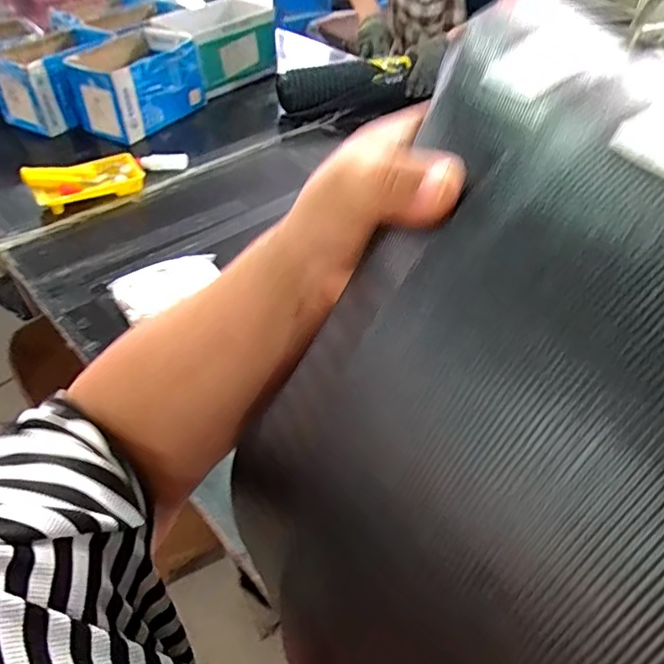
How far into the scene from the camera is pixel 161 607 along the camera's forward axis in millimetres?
293

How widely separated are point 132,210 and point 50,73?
0.335 m

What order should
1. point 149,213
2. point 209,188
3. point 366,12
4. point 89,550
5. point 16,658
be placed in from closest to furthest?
1. point 16,658
2. point 89,550
3. point 149,213
4. point 209,188
5. point 366,12

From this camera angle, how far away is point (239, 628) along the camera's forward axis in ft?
3.854

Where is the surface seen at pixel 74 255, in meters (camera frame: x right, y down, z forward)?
(-0.464, -0.137, 0.935)

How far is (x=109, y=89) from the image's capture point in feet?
3.436

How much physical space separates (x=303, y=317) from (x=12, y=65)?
1017 millimetres

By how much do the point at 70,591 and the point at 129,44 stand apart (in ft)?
4.343

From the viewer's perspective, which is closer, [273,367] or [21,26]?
[273,367]

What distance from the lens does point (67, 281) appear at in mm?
848

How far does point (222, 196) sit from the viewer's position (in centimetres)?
116.1

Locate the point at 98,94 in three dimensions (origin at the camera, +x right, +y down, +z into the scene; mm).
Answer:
(-473, -482, 1055)

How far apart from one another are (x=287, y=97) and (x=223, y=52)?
0.197 m

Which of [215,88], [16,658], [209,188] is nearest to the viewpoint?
[16,658]

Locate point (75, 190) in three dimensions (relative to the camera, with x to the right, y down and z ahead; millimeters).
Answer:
(-473, -261, 958)

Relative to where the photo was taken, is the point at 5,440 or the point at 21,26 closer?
the point at 5,440

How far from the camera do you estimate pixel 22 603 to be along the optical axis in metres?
0.197

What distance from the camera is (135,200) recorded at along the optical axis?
995 mm

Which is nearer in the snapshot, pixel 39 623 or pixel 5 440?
pixel 39 623

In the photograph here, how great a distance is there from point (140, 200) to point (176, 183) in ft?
0.283

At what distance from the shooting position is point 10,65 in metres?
0.949

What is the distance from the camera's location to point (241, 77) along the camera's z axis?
4.488ft

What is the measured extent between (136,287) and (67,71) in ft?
1.958
